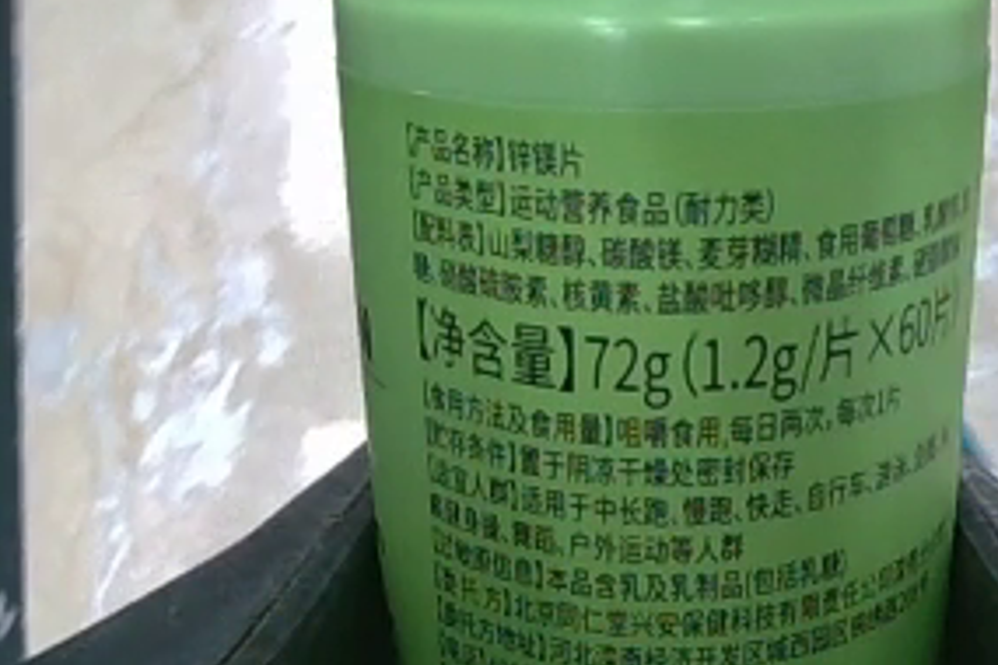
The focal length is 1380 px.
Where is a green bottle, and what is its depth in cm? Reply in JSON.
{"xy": [667, 33], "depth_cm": 8.2}
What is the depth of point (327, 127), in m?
0.317
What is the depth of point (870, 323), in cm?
9.3
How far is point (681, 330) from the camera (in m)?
0.089
